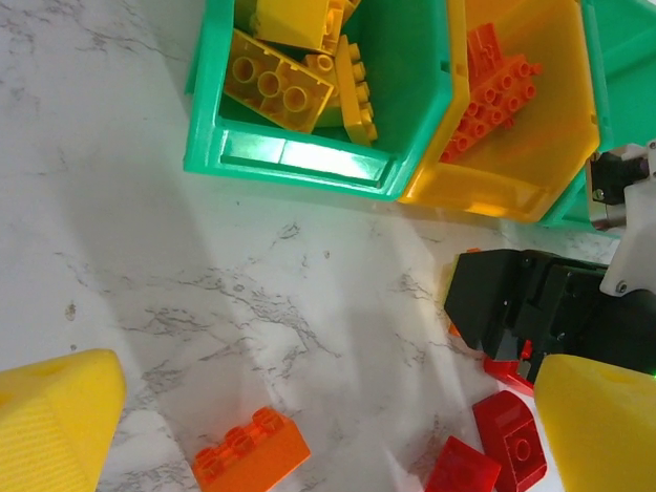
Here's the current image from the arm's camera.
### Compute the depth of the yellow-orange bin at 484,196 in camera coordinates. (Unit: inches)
10.3 inches

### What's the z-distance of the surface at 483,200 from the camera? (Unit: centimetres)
26.4 centimetres

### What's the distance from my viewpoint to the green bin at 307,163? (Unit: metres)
0.209 metres

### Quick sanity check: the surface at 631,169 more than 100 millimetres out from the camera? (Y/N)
Y

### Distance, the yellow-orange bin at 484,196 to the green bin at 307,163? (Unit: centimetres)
12.3 centimetres

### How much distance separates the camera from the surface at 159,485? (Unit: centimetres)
19.0 centimetres

